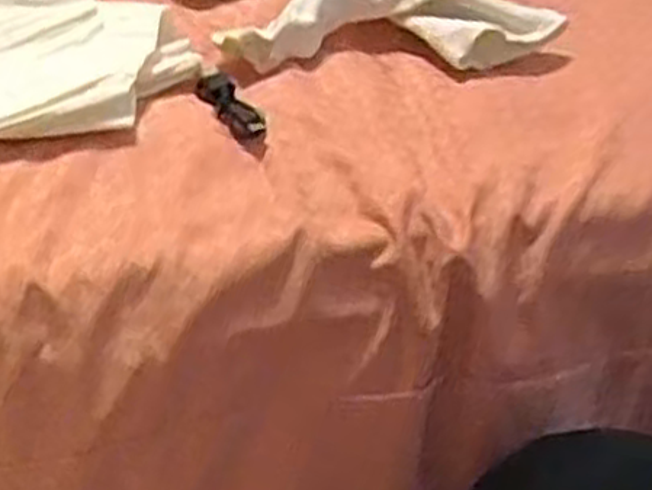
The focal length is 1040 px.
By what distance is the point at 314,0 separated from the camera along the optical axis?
1.958ft

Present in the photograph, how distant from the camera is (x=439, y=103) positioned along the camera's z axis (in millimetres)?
586

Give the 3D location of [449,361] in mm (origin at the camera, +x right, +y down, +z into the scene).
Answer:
(63, 60, 545)

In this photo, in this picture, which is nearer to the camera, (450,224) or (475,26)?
(450,224)

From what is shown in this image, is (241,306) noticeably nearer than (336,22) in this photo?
Yes

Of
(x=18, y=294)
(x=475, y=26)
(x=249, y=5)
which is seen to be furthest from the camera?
(x=249, y=5)

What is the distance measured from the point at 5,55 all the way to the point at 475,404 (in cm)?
31.2

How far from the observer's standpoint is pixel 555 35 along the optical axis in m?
0.607

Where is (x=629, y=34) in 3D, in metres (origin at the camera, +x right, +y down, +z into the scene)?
(0.181, -0.126, 0.655)

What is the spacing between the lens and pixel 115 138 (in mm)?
524

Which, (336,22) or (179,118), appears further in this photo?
(336,22)

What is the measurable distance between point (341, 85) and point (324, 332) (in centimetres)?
15.0

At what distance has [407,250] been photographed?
523mm

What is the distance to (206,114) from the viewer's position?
55.3 cm

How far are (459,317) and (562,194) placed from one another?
81 mm

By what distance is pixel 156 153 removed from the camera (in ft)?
1.726

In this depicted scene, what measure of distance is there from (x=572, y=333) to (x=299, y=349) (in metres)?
0.146

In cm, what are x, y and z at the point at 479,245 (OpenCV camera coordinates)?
(7.6, 0.0, 52.9)

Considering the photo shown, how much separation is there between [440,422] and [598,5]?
0.296m

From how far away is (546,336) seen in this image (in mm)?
553

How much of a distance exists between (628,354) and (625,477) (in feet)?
0.311

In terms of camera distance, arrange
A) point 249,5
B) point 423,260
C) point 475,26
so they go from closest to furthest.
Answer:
point 423,260 → point 475,26 → point 249,5

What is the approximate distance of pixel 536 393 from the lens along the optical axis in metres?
0.573
